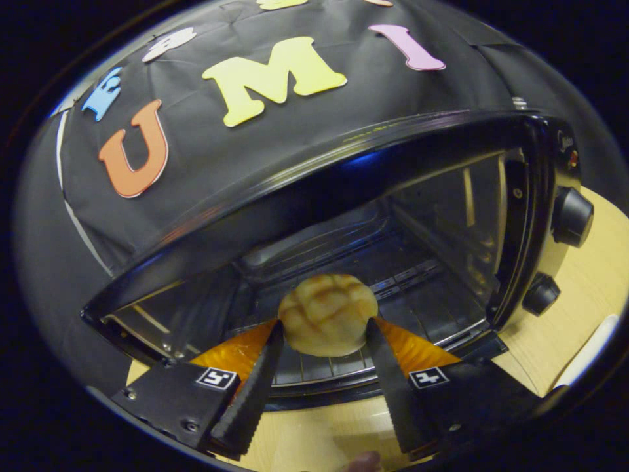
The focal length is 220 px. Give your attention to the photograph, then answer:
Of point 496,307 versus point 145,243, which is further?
point 145,243

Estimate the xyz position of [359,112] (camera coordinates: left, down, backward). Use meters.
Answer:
(-0.112, -0.364, -0.449)

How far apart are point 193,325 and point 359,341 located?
149mm

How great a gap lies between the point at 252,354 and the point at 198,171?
1.810 ft

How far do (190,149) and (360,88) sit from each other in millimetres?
493

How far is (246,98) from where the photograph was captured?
42.7 cm

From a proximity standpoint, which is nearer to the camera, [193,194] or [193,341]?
[193,341]

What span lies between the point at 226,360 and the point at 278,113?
566mm

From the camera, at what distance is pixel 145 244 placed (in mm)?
516

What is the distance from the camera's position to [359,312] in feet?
0.425

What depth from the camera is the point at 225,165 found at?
48.8 centimetres

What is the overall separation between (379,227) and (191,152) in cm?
52.3

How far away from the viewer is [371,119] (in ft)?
1.489

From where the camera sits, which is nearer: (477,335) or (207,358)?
(207,358)

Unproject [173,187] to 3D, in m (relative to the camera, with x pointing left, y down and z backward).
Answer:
(0.397, -0.155, -0.483)

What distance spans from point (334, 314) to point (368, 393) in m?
0.084

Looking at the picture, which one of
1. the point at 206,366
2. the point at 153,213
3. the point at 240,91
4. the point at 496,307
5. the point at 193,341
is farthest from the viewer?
the point at 153,213

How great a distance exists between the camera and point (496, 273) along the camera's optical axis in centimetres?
9.8

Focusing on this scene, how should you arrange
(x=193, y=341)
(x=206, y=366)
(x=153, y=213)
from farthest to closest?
(x=153, y=213), (x=193, y=341), (x=206, y=366)

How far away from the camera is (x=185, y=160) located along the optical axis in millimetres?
464

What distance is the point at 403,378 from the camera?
0.207ft

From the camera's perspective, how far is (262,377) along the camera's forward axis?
7.8 cm

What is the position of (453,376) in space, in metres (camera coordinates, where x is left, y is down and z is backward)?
(-0.055, 0.064, -0.052)
